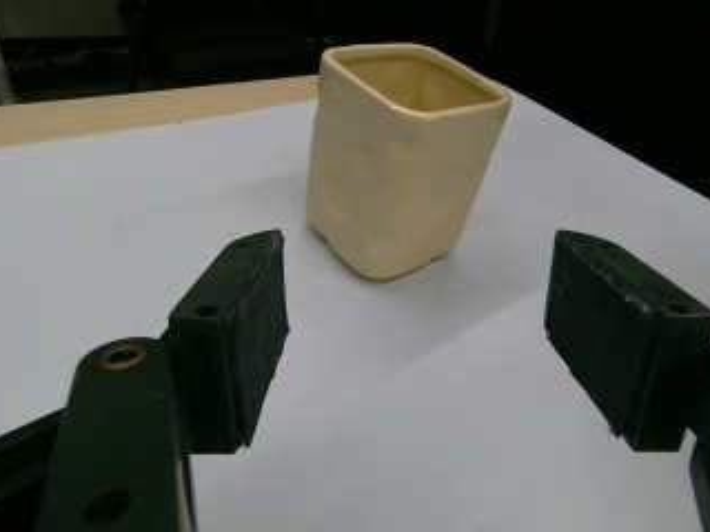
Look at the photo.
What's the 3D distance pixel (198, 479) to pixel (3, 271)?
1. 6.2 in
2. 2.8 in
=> 1
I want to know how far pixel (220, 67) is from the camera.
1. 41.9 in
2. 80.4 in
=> 1
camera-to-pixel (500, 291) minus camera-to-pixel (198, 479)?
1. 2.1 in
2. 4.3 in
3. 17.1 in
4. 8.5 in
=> 2
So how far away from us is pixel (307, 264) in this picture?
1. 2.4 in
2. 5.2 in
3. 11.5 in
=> 3
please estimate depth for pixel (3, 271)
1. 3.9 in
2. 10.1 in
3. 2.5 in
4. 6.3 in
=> 2
